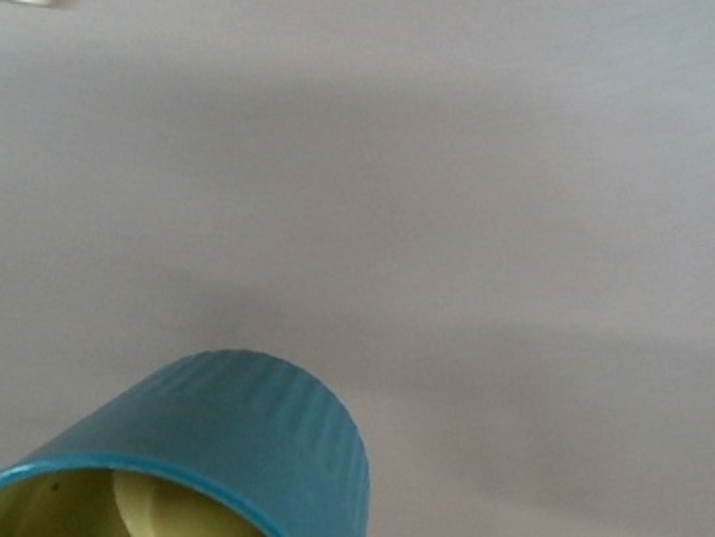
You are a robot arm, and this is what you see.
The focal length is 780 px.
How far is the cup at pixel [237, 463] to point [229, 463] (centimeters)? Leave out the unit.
0.2

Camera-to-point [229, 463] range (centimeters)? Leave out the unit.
13.7

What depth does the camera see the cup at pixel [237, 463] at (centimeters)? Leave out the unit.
13.9

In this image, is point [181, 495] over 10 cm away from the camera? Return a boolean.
true

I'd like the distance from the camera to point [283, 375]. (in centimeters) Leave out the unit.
19.1

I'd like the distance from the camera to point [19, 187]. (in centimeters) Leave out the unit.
34.2

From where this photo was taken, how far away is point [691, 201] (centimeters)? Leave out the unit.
29.2

